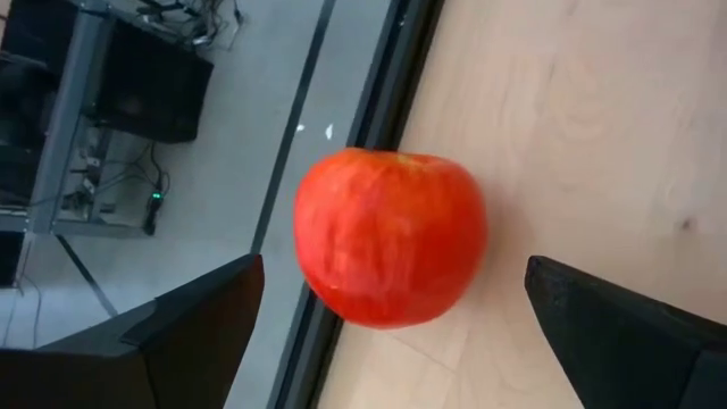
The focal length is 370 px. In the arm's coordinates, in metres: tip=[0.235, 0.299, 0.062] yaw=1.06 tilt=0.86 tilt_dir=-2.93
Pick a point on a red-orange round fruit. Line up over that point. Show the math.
Red-orange round fruit: pixel (389, 238)
Where the gripper would land: (418, 274)
Error right in the picture ~ -0.004 m
Error up in the picture ~ 0.011 m
Picture right, in the arm's axes = (cos(yaw), sin(yaw)) = (cos(1.06), sin(1.06)) = (0.489, 0.872)
Picture up, in the arm's axes = (-sin(yaw), cos(yaw)) = (-0.872, 0.489)
Move = error right * picture right + error up * picture up = -0.004 * (0.489, 0.872) + 0.011 * (-0.872, 0.489) = (-0.012, 0.002) m
Target = tip + move = (0.235, 0.299) + (-0.012, 0.002) = (0.223, 0.301) m
Length of the move = sqrt((-0.012)**2 + 0.002**2) = 0.012 m
Already lined up (within 0.02 m)? 0.012 < 0.02, so yes
